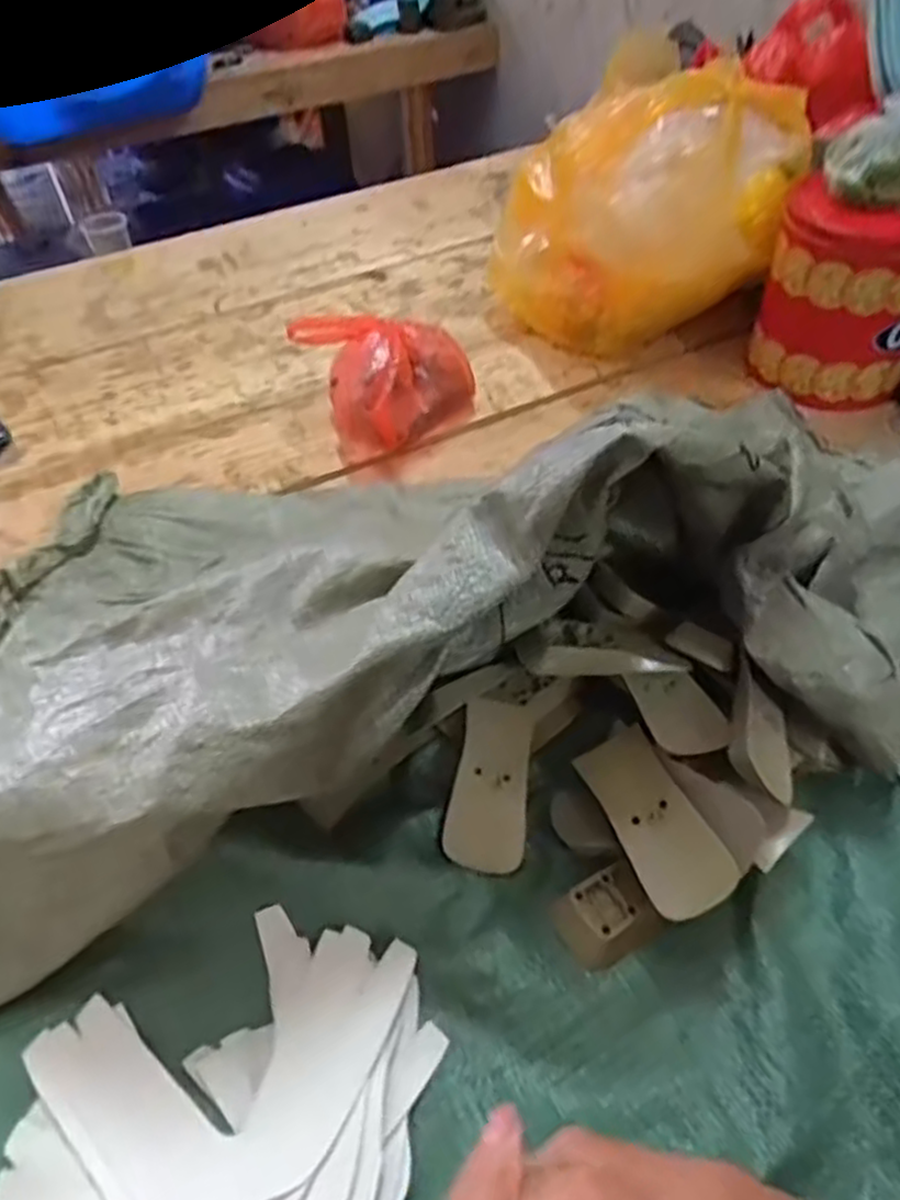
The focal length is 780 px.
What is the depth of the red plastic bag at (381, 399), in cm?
75.3
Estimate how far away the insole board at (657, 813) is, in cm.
43.4
